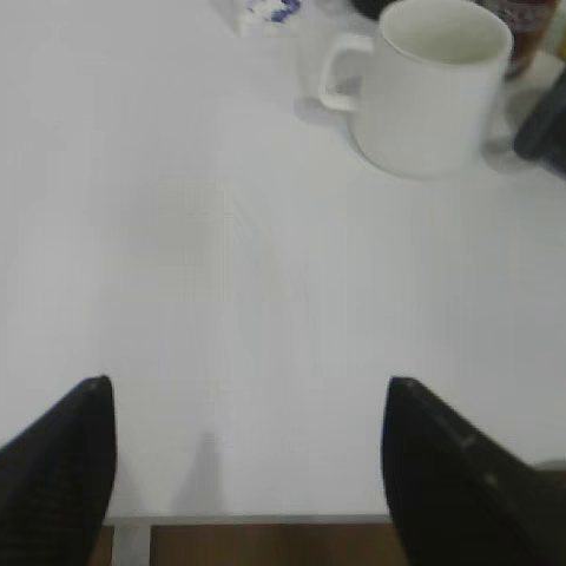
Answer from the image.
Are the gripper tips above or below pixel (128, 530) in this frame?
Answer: above
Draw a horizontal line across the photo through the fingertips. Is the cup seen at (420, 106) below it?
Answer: no
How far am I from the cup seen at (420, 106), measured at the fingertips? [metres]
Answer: 0.302
